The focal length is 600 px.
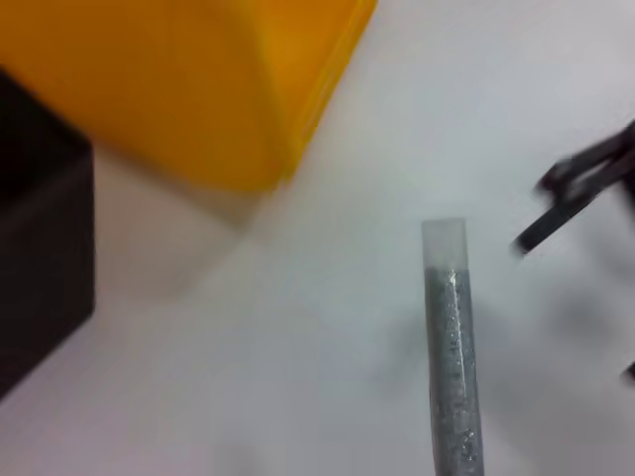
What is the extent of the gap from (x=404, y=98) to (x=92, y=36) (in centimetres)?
18.4

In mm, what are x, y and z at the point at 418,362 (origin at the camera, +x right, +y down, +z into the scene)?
(50, 57, 282)

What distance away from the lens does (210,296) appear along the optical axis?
268 millimetres

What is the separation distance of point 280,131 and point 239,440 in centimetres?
12.5

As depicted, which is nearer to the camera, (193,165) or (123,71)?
(123,71)

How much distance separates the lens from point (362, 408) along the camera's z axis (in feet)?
0.867

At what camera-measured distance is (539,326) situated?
1.022ft

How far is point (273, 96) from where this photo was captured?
0.225 metres

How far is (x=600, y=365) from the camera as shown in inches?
12.29

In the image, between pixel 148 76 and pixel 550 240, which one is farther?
pixel 550 240

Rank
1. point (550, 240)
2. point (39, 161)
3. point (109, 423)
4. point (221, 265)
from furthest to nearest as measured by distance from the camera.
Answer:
point (550, 240) > point (221, 265) > point (109, 423) > point (39, 161)

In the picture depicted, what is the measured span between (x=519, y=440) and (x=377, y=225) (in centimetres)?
12.1

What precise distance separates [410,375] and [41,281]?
0.537 feet

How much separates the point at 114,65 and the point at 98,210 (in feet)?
0.209

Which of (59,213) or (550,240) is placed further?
(550,240)

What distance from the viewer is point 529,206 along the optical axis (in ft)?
1.141

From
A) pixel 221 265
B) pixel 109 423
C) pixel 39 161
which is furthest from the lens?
pixel 221 265

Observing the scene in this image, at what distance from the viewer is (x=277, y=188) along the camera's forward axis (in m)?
0.304

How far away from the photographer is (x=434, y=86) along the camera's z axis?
370 millimetres

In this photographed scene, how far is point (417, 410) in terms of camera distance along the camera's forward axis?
27.1cm

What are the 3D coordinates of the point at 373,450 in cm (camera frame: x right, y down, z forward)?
(2.6, 8.9, 25.7)

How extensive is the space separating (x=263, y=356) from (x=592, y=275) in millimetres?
195

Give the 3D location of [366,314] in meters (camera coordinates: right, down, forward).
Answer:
(0.026, 0.035, 0.286)
